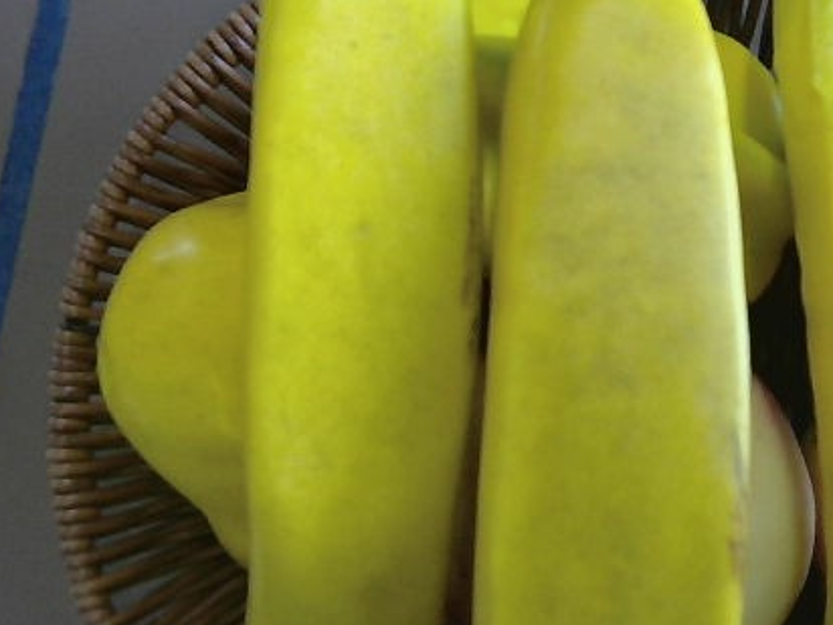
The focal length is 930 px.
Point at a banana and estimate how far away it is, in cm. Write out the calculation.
Position in the image: (617, 373)
Edges: (489, 330), (747, 340)
Span in pixels = sqrt((747 - 489)^2 + (340 - 330)^2) = 258 px
Physical span ≈ 3.4 cm
Depth = focal length * physical span / span in pixels = 930 * 3.4 / 258 = 12.3 cm
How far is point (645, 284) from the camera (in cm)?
11.7
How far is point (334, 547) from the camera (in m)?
0.141
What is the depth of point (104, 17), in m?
0.266
